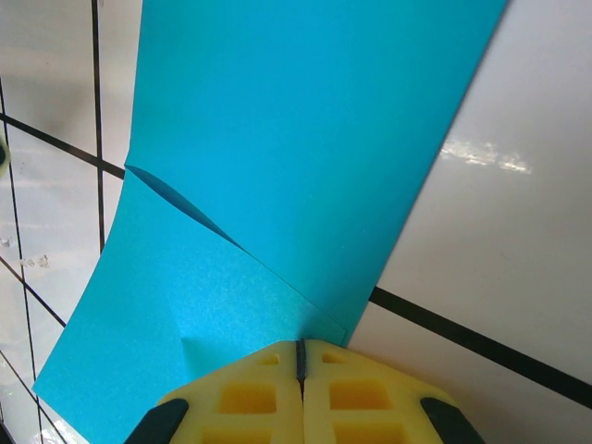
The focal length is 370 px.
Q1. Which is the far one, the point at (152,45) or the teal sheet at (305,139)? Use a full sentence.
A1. Of the point at (152,45) and the teal sheet at (305,139), the one sitting further away is the point at (152,45).

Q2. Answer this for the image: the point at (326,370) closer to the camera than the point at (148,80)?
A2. yes

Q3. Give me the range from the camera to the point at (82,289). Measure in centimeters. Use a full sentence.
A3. From where the picture was taken, the point at (82,289) is about 17.4 centimeters away.

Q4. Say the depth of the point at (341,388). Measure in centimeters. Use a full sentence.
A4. The distance between the lens and the point at (341,388) is 7.0 centimeters.

